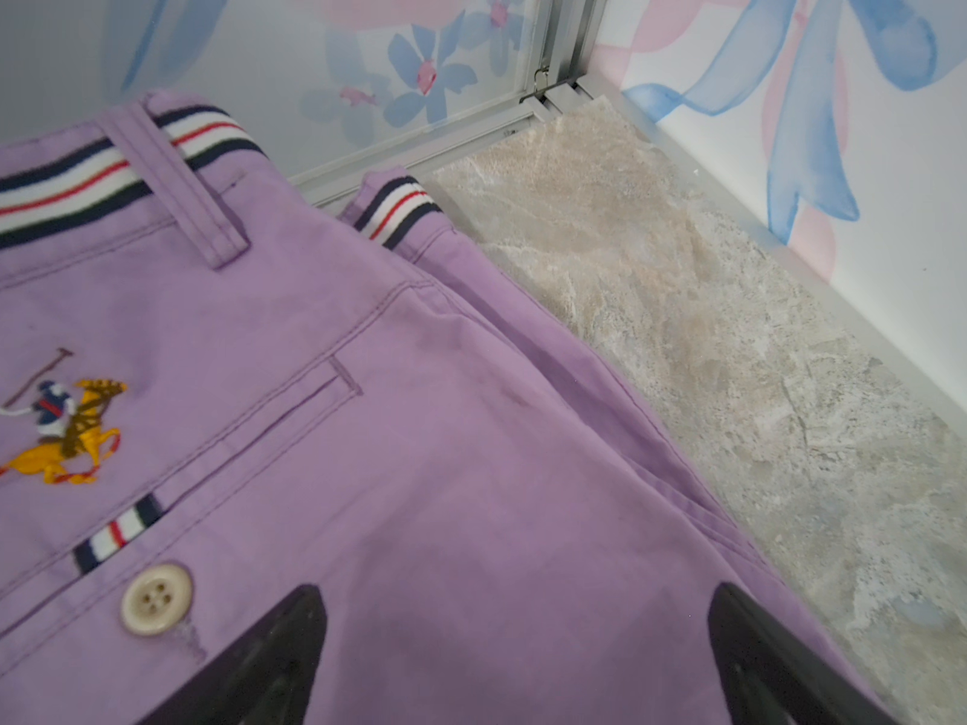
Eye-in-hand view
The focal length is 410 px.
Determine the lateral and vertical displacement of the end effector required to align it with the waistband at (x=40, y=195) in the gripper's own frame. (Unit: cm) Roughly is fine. 14 cm left and 8 cm up
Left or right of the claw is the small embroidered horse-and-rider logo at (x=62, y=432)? left
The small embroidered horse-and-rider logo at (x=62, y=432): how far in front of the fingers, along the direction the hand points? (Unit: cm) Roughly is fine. 3 cm
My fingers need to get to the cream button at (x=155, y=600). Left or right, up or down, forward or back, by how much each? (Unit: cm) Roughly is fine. 10 cm left, 1 cm down and 1 cm forward
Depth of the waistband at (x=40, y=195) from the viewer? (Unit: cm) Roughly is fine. 12 cm
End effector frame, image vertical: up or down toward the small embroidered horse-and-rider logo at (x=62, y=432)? up
